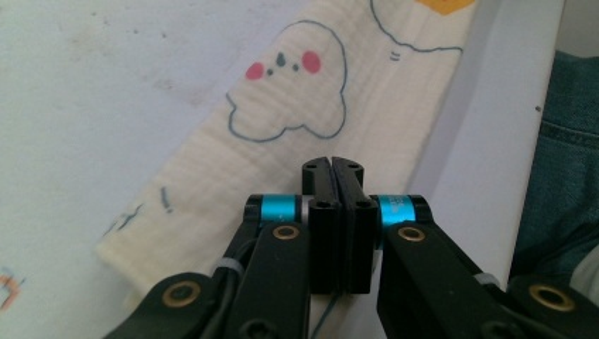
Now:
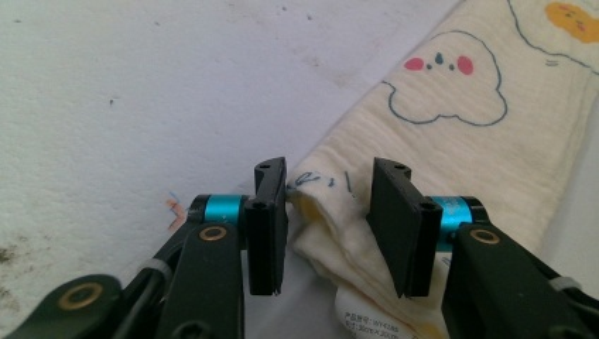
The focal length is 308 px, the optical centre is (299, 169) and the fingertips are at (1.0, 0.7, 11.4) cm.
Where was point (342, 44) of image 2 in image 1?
[199, 57]
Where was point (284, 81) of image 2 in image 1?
[133, 114]
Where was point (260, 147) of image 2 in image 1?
[105, 194]
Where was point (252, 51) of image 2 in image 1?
[98, 88]
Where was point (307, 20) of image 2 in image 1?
[161, 39]
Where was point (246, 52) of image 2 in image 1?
[91, 91]
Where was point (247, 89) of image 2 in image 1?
[92, 133]
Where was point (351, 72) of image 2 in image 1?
[208, 87]
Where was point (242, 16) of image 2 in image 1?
[87, 51]
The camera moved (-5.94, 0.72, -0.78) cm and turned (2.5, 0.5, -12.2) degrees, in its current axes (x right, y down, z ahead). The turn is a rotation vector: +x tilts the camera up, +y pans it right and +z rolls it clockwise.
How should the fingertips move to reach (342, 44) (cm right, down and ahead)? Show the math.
In image 1: (199, 57)
Lens distortion: small
With the camera's turn undone = (199, 57) rotated by (-2.5, -0.5, 12.2) degrees = (222, 53)
Parallax in x = 222 - 342 = -120 px
Pixels from centre = 222 - 299 = -77 px
Depth = (focal length × move right - pixels from centre × move ahead) / parallax = (308 × (-5.94) - (-77) × (-0.78)) / (-120) = (-1829.52 - 60.06) / (-120) = -1889.58 / (-120) = 15.7 cm
Right of the camera = (x - centre x) × depth / focal length = (342 - 299) × 15.7 / 308 = 2.2 cm
Down from the camera = (y - centre y) × depth / focal length = (44 - 169) × 15.7 / 308 = -6.4 cm
From the fingertips = (right, down, depth) - fingertips = (2.2, -6.4, 15.7) - (1.0, 0.7, 11.4) = (1.2, -7.1, 4.3) cm
Between the fingers? no
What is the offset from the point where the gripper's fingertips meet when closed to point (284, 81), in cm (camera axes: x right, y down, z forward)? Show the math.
In image 1: (133, 114)
Lens distortion: small
With the camera's turn undone = (133, 114) rotated by (-2.5, -0.5, 12.2) degrees = (145, 94)
Parallax in x = 145 - 284 = -139 px
Pixels from centre = 145 - 299 = -154 px
Depth = (focal length × move right - pixels from centre × move ahead) / parallax = (308 × (-5.94) - (-154) × (-0.78)) / (-139) = (-1829.52 - 120.12) / (-139) = -1949.64 / (-139) = 14.0 cm
Right of the camera = (x - centre x) × depth / focal length = (284 - 299) × 14.0 / 308 = -0.7 cm
Down from the camera = (y - centre y) × depth / focal length = (81 - 169) × 14.0 / 308 = -4.0 cm
From the fingertips = (right, down, depth) - fingertips = (-0.7, -4.0, 14.0) - (1.0, 0.7, 11.4) = (-1.7, -4.7, 2.6) cm
Between the fingers? no
